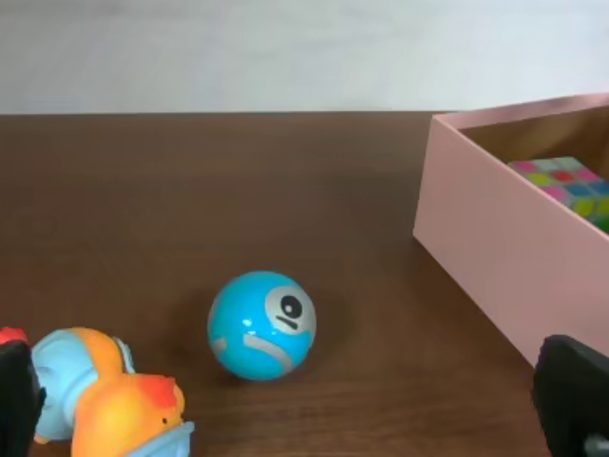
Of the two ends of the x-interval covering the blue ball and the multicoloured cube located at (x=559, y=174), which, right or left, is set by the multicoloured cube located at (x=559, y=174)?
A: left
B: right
B
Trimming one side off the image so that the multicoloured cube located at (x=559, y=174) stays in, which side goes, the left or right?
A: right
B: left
B
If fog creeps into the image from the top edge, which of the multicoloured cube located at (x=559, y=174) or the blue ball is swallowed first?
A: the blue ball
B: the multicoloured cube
B
